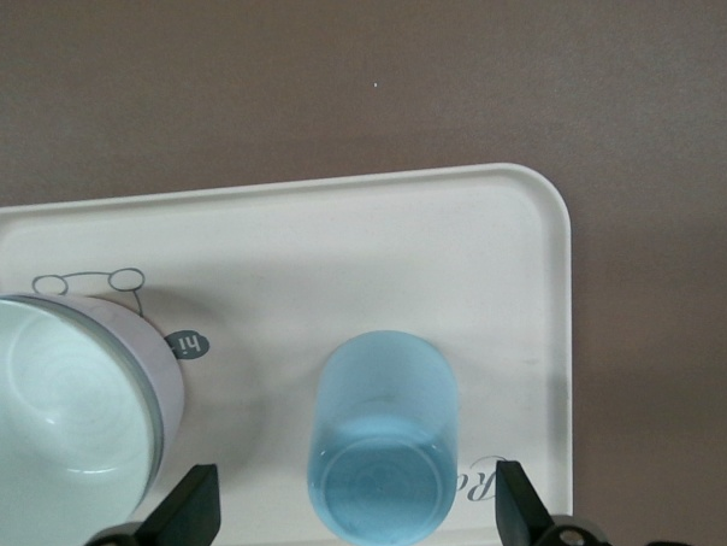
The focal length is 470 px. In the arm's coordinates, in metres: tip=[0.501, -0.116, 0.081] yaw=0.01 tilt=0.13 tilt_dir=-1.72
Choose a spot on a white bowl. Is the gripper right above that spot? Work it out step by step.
White bowl: pixel (65, 416)
Where the gripper would land: (359, 471)
Error right in the picture: about -0.157 m
Error up in the picture: about -0.011 m, after correcting for the viewing angle (in raw pixels, the point is above the landing spot)
Picture right, in the arm's axes = (cos(yaw), sin(yaw)) = (cos(0.01), sin(0.01)) = (1.000, 0.010)
Picture up, in the arm's axes = (-sin(yaw), cos(yaw)) = (-0.010, 1.000)
Move = error right * picture right + error up * picture up = -0.157 * (1.000, 0.010) + (-0.011) * (-0.010, 1.000) = (-0.157, -0.013) m
Target = tip + move = (0.501, -0.116) + (-0.157, -0.013) = (0.344, -0.129) m
Length of the move = sqrt((-0.157)^2 + (-0.013)^2) = 0.158 m
Lined up (within 0.02 m)? 0.158 >= 0.02, so no
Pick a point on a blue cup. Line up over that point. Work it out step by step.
Blue cup: pixel (385, 440)
Where the gripper would land: (359, 471)
Error right in the picture: about 0.009 m
Error up in the picture: about 0.012 m
Picture right, in the arm's axes = (cos(yaw), sin(yaw)) = (cos(0.01), sin(0.01)) = (1.000, 0.010)
Picture up, in the arm's axes = (-sin(yaw), cos(yaw)) = (-0.010, 1.000)
Move = error right * picture right + error up * picture up = 0.009 * (1.000, 0.010) + 0.012 * (-0.010, 1.000) = (0.009, 0.012) m
Target = tip + move = (0.501, -0.116) + (0.009, 0.012) = (0.510, -0.104) m
Length of the move = sqrt(0.009^2 + 0.012^2) = 0.015 m
Lined up before the move (within 0.02 m)? 0.015 < 0.02, so yes
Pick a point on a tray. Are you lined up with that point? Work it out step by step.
Tray: pixel (360, 228)
Where the gripper would land: (359, 471)
Error right in the picture: about -0.004 m
Error up in the picture: about 0.078 m
Picture right, in the arm's axes = (cos(yaw), sin(yaw)) = (cos(0.01), sin(0.01)) = (1.000, 0.010)
Picture up, in the arm's axes = (-sin(yaw), cos(yaw)) = (-0.010, 1.000)
Move = error right * picture right + error up * picture up = -0.004 * (1.000, 0.010) + 0.078 * (-0.010, 1.000) = (-0.005, 0.078) m
Target = tip + move = (0.501, -0.116) + (-0.005, 0.078) = (0.496, -0.038) m
Length of the move = sqrt((-0.005)^2 + 0.078^2) = 0.078 m
Lined up (within 0.02 m)? 0.078 >= 0.02, so no
